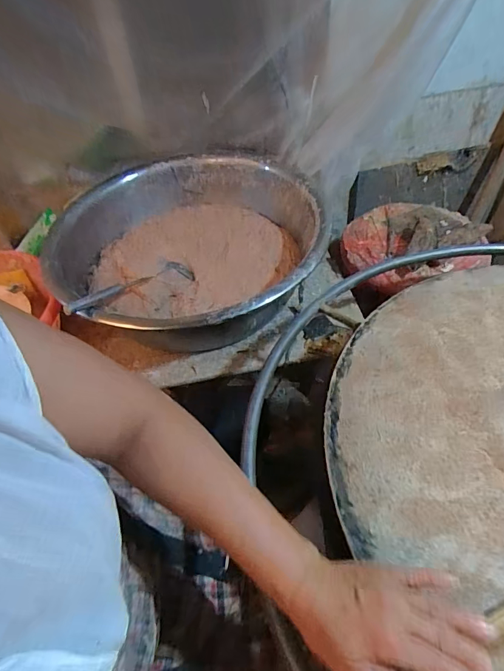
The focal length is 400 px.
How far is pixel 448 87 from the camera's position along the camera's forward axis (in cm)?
105.2

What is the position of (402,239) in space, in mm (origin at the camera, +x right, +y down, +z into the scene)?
(354, -224, 946)

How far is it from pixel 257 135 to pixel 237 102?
0.097 meters

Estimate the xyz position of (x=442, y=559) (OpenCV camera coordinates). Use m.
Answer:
(0.186, 0.218, 0.394)

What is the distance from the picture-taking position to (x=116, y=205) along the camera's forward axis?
1.079 meters

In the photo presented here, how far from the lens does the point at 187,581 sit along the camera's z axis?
1.671ft

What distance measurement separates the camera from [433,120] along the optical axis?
3.515 feet

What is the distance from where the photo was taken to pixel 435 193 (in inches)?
48.44

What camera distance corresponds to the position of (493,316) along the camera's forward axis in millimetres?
591

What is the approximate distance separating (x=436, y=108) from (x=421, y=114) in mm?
47

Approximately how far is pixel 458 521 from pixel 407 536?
0.178 ft

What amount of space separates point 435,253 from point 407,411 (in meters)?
0.374

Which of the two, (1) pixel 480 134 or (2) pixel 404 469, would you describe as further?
(1) pixel 480 134

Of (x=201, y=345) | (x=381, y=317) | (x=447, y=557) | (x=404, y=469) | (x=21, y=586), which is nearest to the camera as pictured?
(x=21, y=586)

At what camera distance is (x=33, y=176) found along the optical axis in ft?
3.443

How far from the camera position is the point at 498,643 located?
13.57 inches

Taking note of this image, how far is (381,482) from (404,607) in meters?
0.130

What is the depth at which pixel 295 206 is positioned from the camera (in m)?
0.993

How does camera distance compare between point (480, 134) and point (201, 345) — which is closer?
point (201, 345)

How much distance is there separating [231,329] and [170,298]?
191 millimetres

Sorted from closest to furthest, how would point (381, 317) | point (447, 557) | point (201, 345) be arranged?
point (447, 557), point (381, 317), point (201, 345)

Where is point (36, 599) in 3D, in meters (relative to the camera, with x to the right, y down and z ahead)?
(-0.125, 0.153, 0.234)
